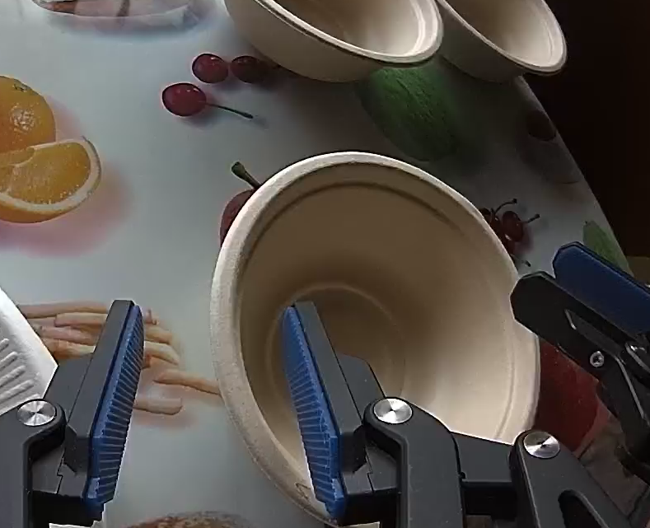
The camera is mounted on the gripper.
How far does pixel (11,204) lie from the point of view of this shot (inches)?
6.1in
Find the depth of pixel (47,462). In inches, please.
2.7in
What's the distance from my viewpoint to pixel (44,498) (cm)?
6.4cm
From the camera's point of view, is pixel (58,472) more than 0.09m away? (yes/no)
no
